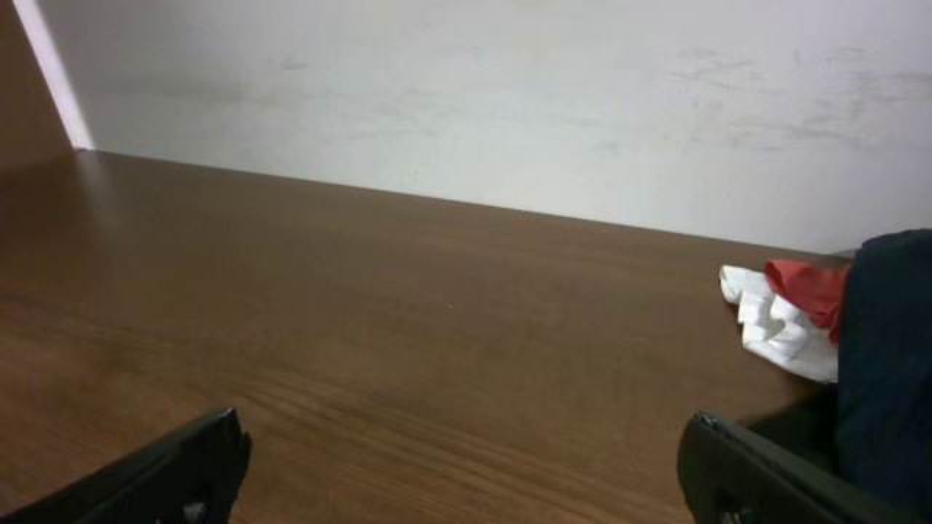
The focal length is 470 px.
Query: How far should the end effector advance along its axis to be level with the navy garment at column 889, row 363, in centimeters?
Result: 17.7 cm ahead.
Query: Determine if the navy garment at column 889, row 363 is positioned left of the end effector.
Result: no
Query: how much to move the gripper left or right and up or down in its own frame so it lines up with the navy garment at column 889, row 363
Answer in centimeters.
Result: It's 27.3 cm right and 11.4 cm down in the gripper's frame.
